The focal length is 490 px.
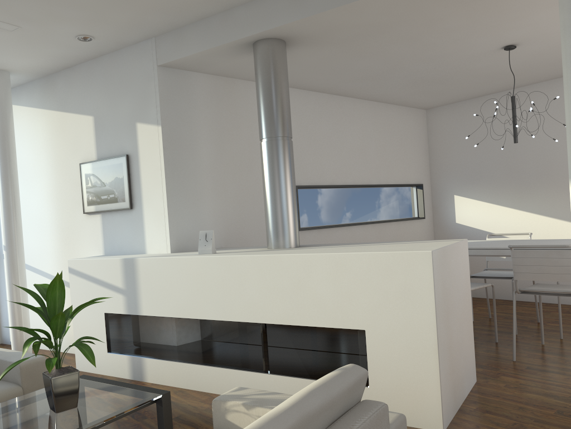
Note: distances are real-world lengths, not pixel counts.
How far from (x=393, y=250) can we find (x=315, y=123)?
8.04 ft

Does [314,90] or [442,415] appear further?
[314,90]

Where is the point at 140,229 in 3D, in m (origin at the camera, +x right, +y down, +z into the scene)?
(-1.10, 0.01, 3.74)

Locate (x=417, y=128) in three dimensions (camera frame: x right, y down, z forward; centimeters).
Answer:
(154, -115, 575)

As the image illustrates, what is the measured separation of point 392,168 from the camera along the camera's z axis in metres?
5.40

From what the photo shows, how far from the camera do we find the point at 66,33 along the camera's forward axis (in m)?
3.39

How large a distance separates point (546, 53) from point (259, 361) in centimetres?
329

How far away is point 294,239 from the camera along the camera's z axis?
3.23 metres

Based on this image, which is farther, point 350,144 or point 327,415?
point 350,144

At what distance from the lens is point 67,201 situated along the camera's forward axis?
165 inches

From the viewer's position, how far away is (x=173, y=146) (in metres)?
3.63

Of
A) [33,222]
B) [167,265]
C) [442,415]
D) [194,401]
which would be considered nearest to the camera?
[442,415]

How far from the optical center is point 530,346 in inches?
139

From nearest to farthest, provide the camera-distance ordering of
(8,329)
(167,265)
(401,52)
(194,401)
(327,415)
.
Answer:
(327,415) → (194,401) → (167,265) → (401,52) → (8,329)

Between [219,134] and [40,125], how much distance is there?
1.70m

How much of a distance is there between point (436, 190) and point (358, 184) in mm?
1321

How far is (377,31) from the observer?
320cm

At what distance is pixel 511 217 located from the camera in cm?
520

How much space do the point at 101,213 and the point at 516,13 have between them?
3.28m

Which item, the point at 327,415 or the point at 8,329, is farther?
the point at 8,329

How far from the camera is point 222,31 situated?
127 inches

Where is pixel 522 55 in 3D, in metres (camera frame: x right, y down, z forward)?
(1.89, -1.37, 3.93)

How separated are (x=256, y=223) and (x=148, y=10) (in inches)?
70.2
